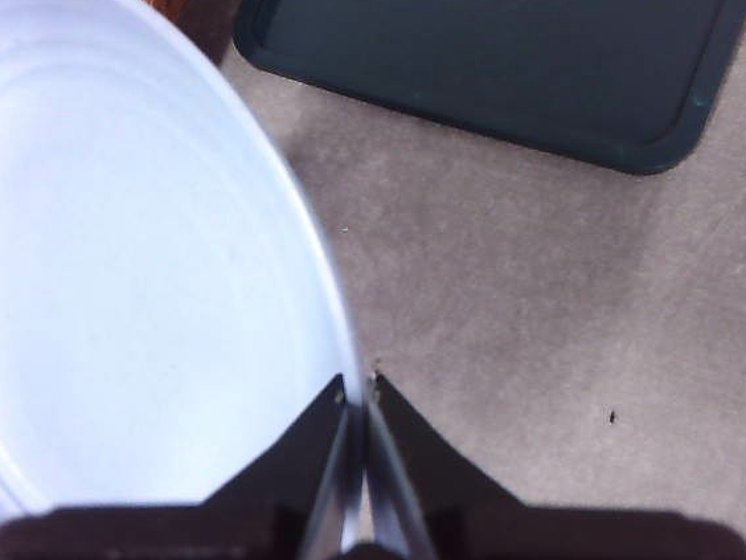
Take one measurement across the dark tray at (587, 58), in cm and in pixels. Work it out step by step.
Physical size: about 24.9 cm
Edges: (257, 66), (726, 66)
Size in pixels = 726 - 257 = 469 px
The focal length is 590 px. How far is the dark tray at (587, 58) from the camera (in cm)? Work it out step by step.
Distance = focal length * physical size / size in pixels = 590 * 24.9 / 469 = 31.3 cm
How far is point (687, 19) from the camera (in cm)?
29.5
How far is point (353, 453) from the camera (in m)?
0.121
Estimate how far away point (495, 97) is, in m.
0.317
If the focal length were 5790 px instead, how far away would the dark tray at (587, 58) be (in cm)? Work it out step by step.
Distance = focal length * physical size / size in pixels = 5790 * 24.9 / 469 = 307.4 cm
